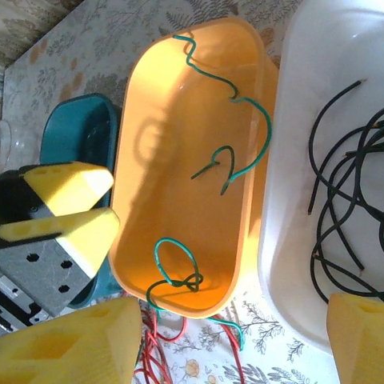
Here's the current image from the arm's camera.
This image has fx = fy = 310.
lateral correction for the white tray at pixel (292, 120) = 5 cm right.
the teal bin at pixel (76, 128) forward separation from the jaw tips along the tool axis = 37 cm.
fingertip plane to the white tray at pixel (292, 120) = 16 cm.
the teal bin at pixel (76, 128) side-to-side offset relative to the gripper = 21 cm left.
